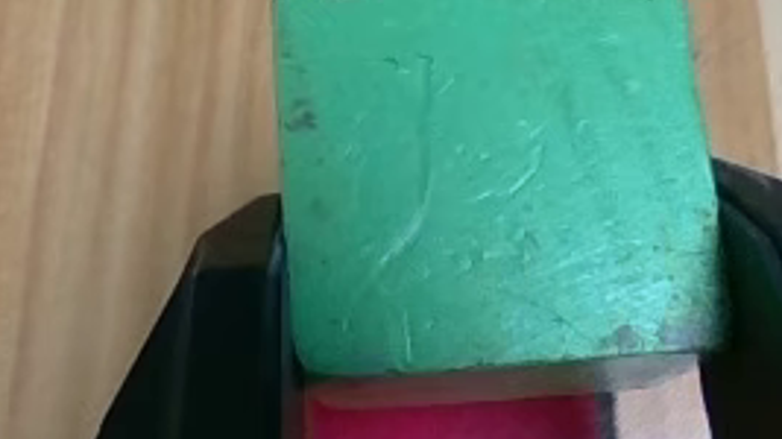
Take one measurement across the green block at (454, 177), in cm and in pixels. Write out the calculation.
Actual size ~ 4.1 cm
Edges: (281, 192), (707, 157)
Apparent size = sqrt((707 - 281)**2 + (192 - 157)**2) = 427 px
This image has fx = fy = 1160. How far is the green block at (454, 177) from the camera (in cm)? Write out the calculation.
Distance = focal length * actual size / apparent size = 1160 * 4.1 / 427 = 11.1 cm
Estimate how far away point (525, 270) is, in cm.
10.9
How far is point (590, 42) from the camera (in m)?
0.115
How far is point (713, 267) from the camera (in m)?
0.108
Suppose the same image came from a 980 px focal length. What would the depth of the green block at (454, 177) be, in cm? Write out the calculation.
Distance = focal length * actual size / apparent size = 980 * 4.1 / 427 = 9.4 cm
